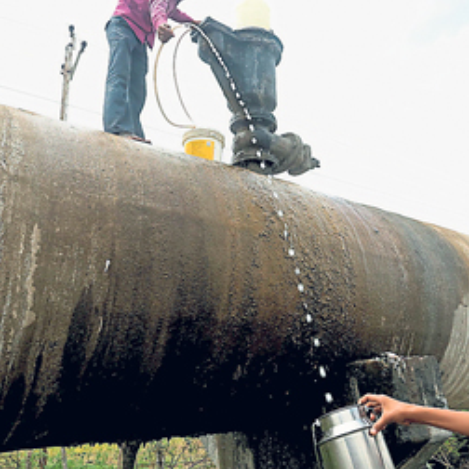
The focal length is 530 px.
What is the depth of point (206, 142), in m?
2.564
